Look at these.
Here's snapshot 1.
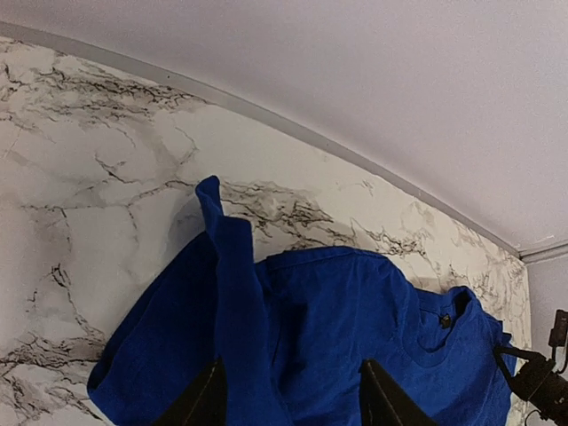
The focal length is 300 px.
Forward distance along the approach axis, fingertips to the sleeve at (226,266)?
0.067 m.
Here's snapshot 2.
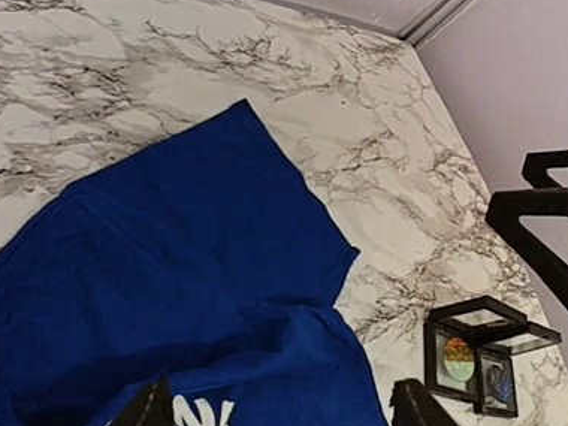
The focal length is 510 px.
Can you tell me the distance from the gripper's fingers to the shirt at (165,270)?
0.232 m.
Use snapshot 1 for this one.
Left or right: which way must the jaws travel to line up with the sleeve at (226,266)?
Left.
